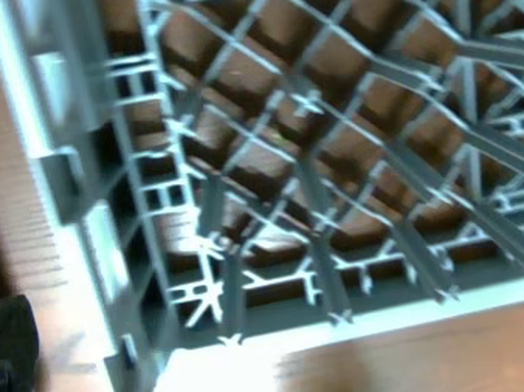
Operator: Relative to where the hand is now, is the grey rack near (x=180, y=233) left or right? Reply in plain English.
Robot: With respect to the fingers, the grey rack near (x=180, y=233) is located on the left.
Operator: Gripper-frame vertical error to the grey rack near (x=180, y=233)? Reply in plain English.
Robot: The up/down move of the end effector in its own frame that lines it up with the grey rack near (x=180, y=233) is 4.1 in down.
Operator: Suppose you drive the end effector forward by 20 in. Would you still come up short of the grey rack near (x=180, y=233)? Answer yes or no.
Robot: no
